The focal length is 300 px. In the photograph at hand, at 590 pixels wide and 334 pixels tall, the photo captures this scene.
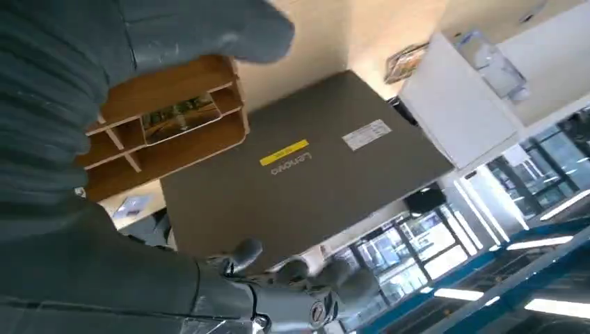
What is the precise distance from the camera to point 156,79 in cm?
23.4

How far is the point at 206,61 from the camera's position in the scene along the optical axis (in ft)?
0.807

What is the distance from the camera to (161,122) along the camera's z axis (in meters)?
0.233

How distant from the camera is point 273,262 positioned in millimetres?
345

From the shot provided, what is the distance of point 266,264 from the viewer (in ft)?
1.129

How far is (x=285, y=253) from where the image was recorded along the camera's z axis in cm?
34.8
